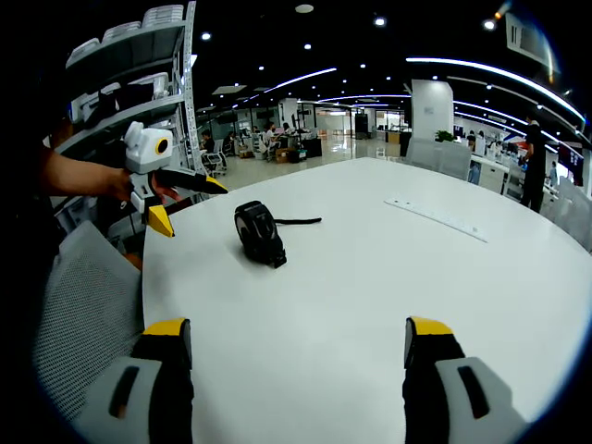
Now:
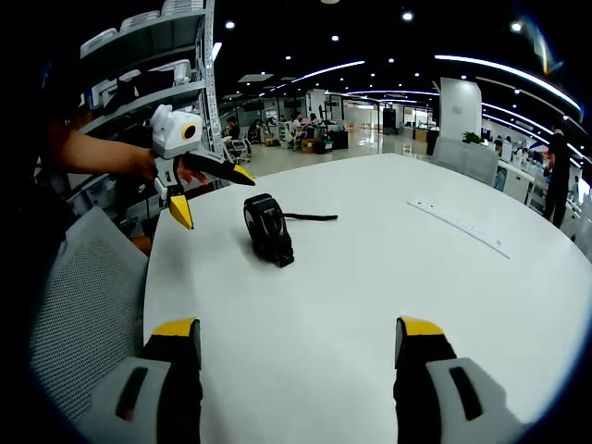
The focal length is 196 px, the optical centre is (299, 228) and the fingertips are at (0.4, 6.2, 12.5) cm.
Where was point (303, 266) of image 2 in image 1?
[296, 268]
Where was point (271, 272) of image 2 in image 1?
[265, 274]
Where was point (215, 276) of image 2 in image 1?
[211, 281]
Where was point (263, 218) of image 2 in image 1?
[255, 223]
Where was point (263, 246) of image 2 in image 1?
[256, 249]
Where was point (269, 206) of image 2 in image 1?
[261, 212]
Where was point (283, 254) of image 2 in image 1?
[276, 256]
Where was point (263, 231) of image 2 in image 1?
[256, 235]
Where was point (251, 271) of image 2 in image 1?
[244, 275]
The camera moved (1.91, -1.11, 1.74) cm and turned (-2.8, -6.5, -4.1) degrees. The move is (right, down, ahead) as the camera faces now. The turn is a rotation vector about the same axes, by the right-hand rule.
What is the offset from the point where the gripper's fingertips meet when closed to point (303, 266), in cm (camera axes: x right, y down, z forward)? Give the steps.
Same point in image 1: (296, 268)
Lens distortion: small
Without the rotation = (296, 268) rotated by (2.8, 6.5, 4.1) degrees = (316, 259)
Shift in x = 316 - 303 = 13 px
Pixels from centre = 316 - 299 = 17 px
Depth = (focal length * move right - pixels from centre * move ahead) / shift = (196 * 1.91 - 17 * 1.74) / 13 = (374.36 - 29.58) / 13 = 344.78 / 13 = 26.5 cm
Right of the camera ~ 0.6 cm
Down from the camera ~ 5.3 cm
From the fingertips = (right, down, depth) - fingertips = (0.6, 5.3, 26.5) - (0.4, 6.2, 12.5) = (0.2, -0.9, 14.0) cm
Between the fingers? no
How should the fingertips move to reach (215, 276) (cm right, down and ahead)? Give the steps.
Same point in image 1: (211, 281)
Lens distortion: too large to triangulate
Depth by eye ~ 26.7 cm
Right of the camera ~ -12.4 cm
Down from the camera ~ 7.1 cm
From the fingertips = (right, down, depth) - fingertips = (-12.4, 7.1, 26.7) - (0.4, 6.2, 12.5) = (-12.8, 0.9, 14.2) cm
Between the fingers? no
